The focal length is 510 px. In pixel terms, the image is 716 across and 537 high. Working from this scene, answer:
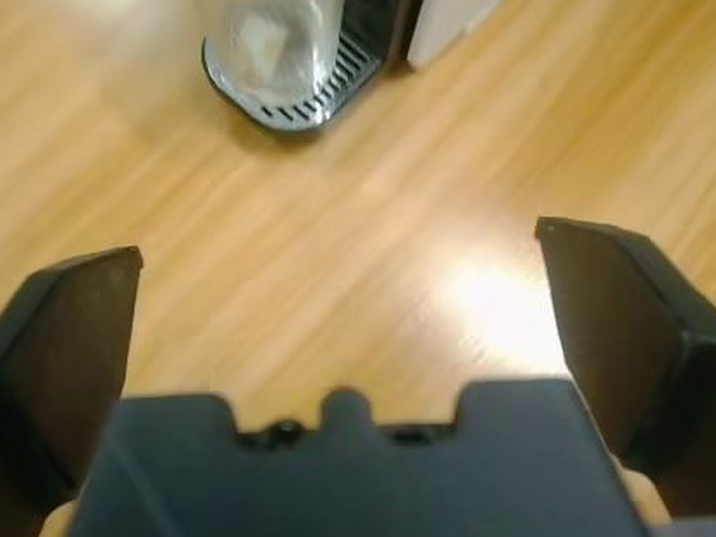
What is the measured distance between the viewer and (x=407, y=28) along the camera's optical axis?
0.276 metres

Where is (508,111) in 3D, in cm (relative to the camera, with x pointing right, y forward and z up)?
(9.0, 31.6, 9.4)

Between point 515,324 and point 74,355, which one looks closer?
point 74,355

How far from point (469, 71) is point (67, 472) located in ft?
1.001

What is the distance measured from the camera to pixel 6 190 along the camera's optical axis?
0.893 ft

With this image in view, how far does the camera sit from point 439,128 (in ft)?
1.012

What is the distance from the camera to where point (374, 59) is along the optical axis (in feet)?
0.932

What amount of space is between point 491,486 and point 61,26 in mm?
351

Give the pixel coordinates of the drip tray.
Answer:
(286,112)

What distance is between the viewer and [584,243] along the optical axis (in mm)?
105

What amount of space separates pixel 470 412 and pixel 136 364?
0.801 feet

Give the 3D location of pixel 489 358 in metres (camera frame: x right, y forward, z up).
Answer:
(0.072, 0.281, -0.049)

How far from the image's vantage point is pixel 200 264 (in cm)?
27.5

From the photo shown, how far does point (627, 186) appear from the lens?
12.30 inches

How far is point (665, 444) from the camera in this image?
0.085 meters

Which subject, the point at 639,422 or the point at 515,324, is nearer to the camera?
the point at 639,422

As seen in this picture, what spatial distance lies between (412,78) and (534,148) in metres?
0.084

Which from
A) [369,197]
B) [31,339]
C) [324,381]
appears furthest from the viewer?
[369,197]
